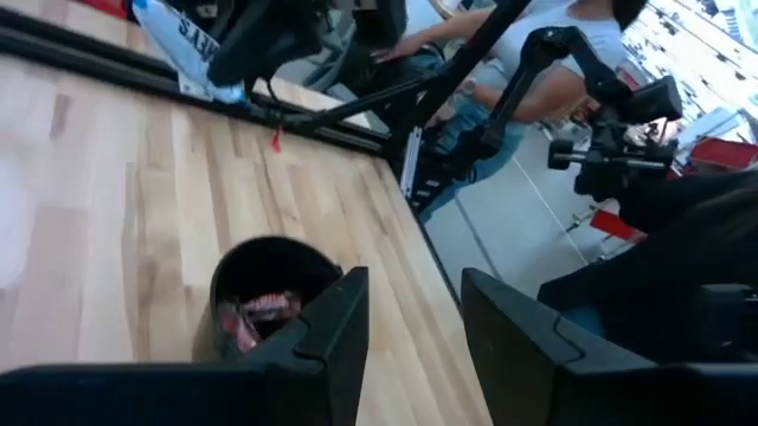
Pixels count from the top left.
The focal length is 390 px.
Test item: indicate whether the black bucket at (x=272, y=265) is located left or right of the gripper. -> left
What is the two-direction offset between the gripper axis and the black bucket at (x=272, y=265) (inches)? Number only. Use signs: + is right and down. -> -5.1, 5.3
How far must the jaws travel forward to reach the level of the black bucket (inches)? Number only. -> 10.8
